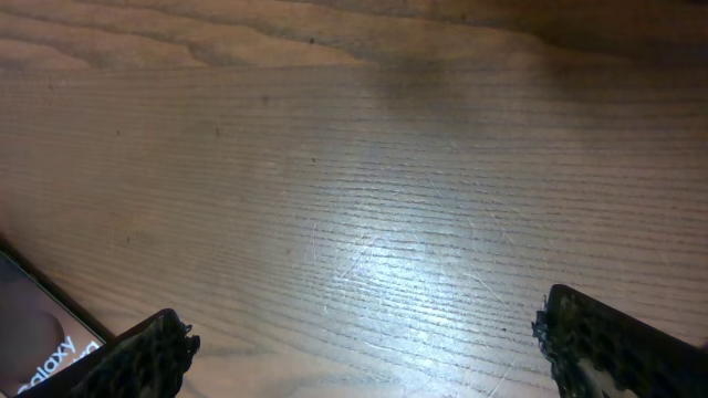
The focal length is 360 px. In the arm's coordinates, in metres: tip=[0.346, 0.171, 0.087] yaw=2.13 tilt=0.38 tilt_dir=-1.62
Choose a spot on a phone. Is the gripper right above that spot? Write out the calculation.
Phone: at (52, 333)
Spot straight below the gripper: (410, 229)
Gap right in the image ≈ -0.302 m
Gap up in the image ≈ -0.126 m
Image right, in the arm's axes = (cos(yaw), sin(yaw)) = (cos(2.13), sin(2.13)) = (-0.531, 0.848)
Image up, in the arm's axes = (-sin(yaw), cos(yaw)) = (-0.848, -0.531)
Move = gap right × image right + gap up × image up = -0.302 × (-0.531, 0.848) + (-0.126) × (-0.848, -0.531) = (0.267, -0.189) m
Target = tip + move = (0.346, 0.171) + (0.267, -0.189) = (0.613, -0.018) m
Length of the move = √(0.267² + (-0.189)²) = 0.327 m
Lined up (within 0.02 m)? 0.327 ≥ 0.02, so no
